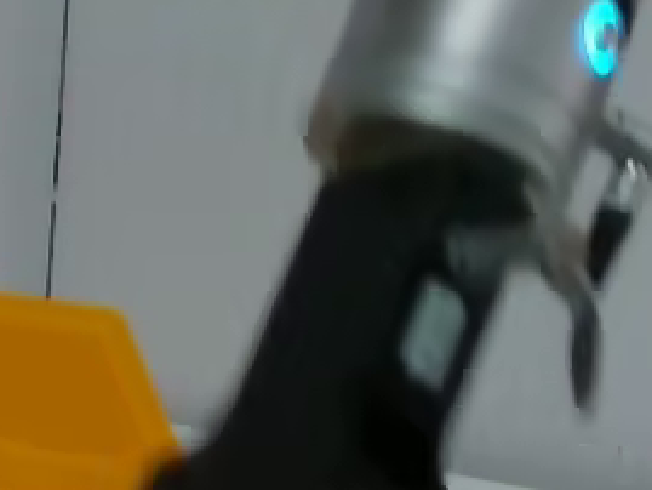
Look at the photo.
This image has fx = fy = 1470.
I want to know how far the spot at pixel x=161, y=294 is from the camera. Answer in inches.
about 37.5 inches
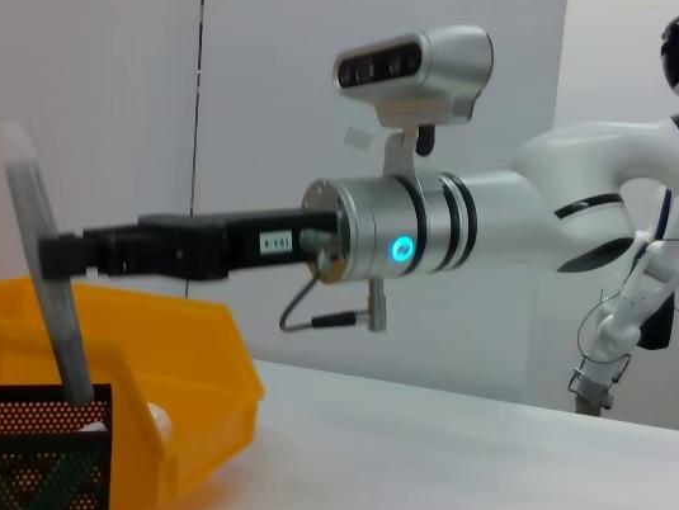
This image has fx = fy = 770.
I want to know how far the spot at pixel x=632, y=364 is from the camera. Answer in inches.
about 100.7 inches
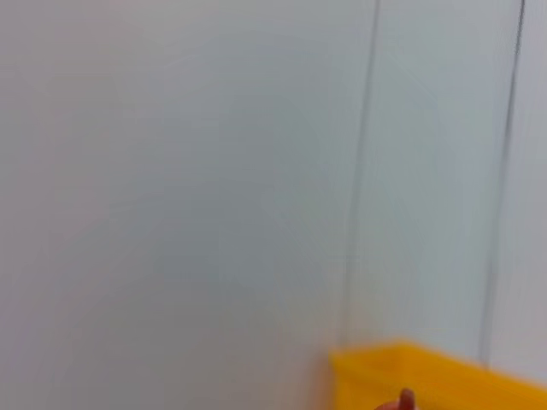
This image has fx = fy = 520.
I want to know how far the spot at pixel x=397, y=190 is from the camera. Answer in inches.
about 26.3 inches
